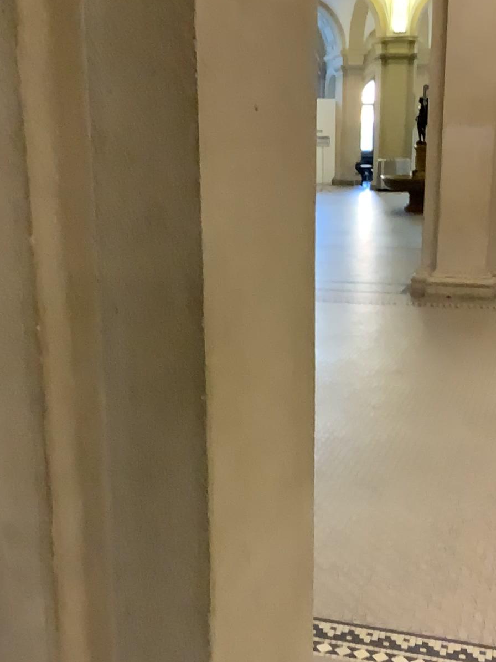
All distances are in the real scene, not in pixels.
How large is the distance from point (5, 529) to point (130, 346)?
34 cm

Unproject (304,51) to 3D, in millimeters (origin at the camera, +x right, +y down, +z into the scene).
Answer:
(113, -554, 1770)

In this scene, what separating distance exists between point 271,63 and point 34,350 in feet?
2.35

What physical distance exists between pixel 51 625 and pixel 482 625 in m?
1.96

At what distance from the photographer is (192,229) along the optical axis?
137 cm

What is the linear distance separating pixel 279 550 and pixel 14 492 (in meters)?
0.72

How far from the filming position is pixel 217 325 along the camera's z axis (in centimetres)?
148

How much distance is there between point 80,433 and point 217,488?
0.86 feet

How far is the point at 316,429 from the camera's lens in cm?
480

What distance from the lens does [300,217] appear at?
1.85 m

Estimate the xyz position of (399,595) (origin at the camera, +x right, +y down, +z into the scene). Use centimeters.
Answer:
(54, 94, 311)

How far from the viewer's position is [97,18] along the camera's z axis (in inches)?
52.7

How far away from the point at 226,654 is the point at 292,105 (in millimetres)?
1055

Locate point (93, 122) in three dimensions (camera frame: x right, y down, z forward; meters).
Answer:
(-0.24, -0.32, 1.37)

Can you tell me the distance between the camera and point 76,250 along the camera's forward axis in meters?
1.34

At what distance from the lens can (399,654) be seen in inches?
109

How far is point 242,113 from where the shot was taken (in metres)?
1.53

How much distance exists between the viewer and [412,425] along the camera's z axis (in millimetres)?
4893
